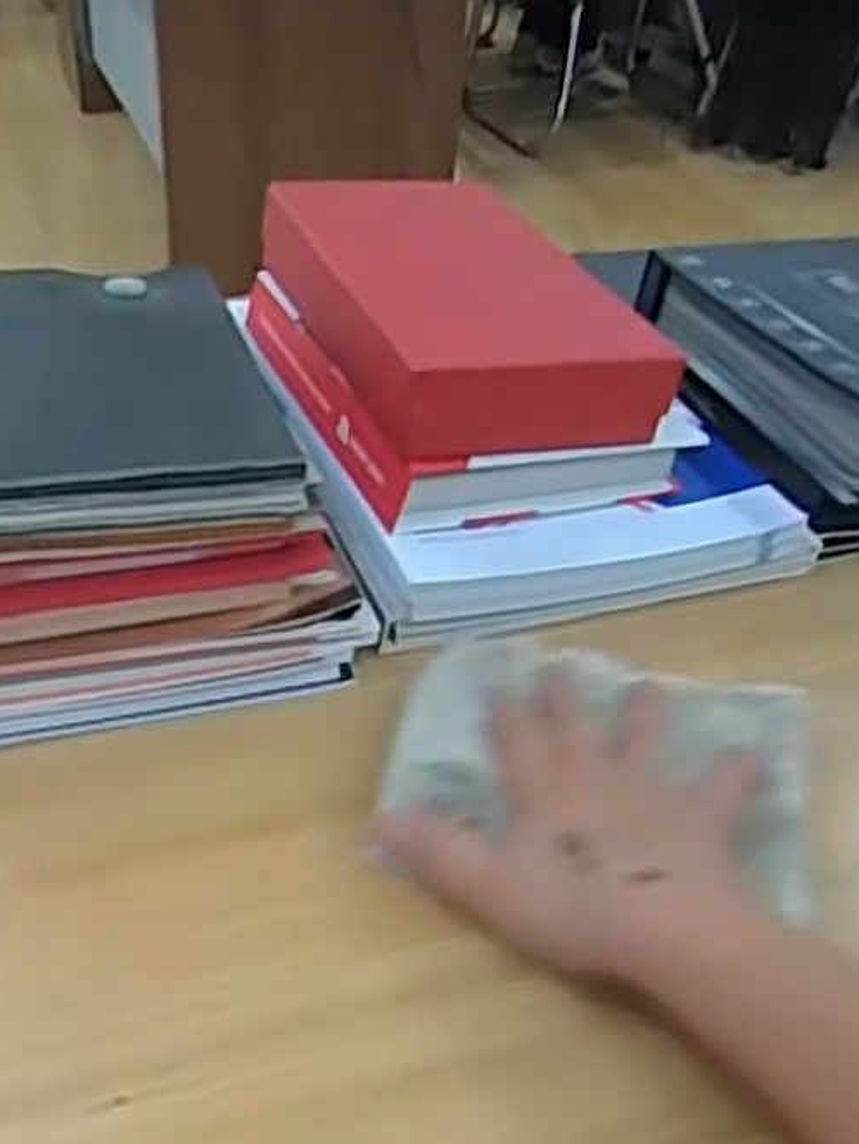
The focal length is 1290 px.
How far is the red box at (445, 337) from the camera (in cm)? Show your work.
Edge pixels: (269, 188), (656, 430)
True size ≈ 23.4 cm
Size in pixels = √((656 − 269)² + (430 − 188)²) = 456 px
Depth = focal length × true size ÷ size in pixels = 1290 × 23.4 ÷ 456 = 66.2 cm
